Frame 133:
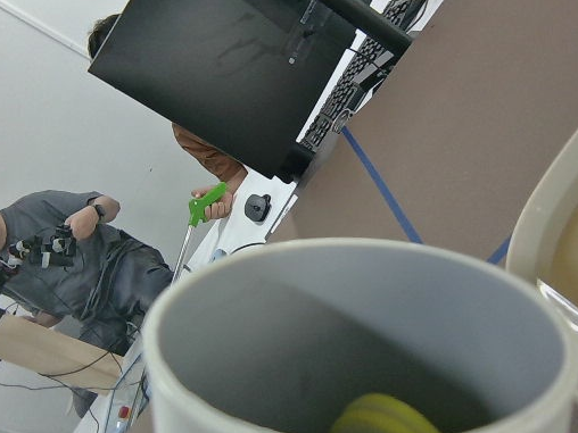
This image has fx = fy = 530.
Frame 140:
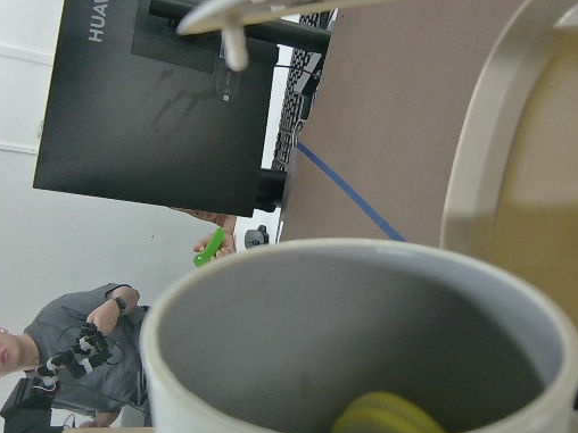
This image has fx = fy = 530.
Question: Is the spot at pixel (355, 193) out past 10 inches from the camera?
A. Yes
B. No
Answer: A

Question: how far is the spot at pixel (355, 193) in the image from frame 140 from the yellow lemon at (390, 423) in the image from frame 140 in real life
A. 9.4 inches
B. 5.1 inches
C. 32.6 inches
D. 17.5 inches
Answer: D

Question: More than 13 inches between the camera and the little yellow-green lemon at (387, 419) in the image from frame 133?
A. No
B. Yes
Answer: A

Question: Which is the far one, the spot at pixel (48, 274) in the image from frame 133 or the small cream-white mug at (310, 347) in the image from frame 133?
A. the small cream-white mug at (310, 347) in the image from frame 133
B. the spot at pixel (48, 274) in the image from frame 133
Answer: B

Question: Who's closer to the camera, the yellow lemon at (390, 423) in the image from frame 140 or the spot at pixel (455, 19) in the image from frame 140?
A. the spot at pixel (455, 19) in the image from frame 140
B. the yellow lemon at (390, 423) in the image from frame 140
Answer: B

